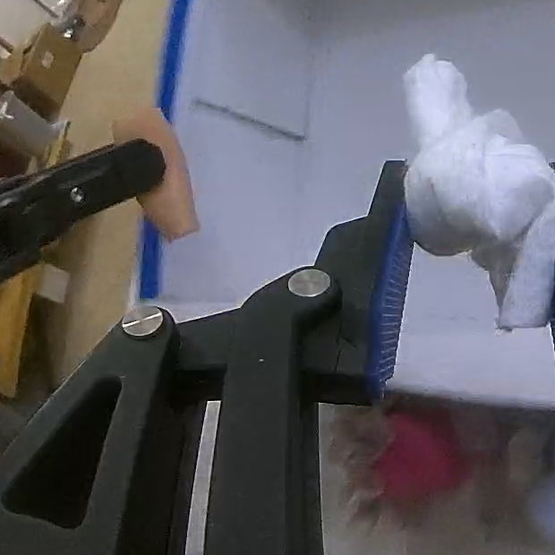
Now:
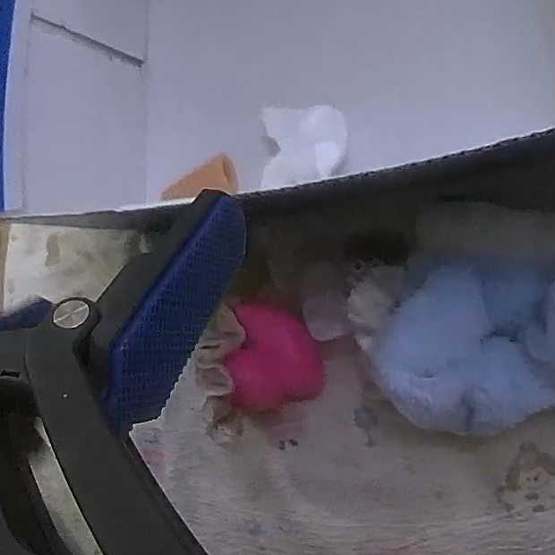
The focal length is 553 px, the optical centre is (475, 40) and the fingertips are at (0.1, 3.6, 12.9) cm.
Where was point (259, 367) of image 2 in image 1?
[403, 469]
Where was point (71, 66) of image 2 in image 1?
[233, 149]
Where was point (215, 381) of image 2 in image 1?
[365, 484]
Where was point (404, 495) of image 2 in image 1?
out of view
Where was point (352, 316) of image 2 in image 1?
[509, 455]
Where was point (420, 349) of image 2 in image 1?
out of view
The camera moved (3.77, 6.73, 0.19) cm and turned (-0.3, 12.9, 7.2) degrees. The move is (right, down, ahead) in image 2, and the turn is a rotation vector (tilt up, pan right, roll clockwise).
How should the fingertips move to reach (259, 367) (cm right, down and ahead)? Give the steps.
Match in image 1: (403, 469)
Lens distortion: too large to triangulate
Estimated depth ≈ 18.2 cm
Right of the camera ≈ -8.7 cm
Down from the camera ≈ 13.2 cm
Offset = (right, down, depth) - fingertips = (-8.7, 13.2, 18.2) - (0.1, 3.6, 12.9) = (-8.8, 9.6, 5.3) cm
Would closing now pinch that exact spot? no
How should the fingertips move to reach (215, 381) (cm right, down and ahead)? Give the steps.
Match in image 1: (365, 484)
Lens distortion: too large to triangulate
Estimated depth ≈ 18.0 cm
Right of the camera ≈ -10.9 cm
Down from the camera ≈ 14.3 cm
Offset = (right, down, depth) - fingertips = (-10.9, 14.3, 18.0) - (0.1, 3.6, 12.9) = (-11.0, 10.7, 5.1) cm
Would closing now pinch that exact spot? no
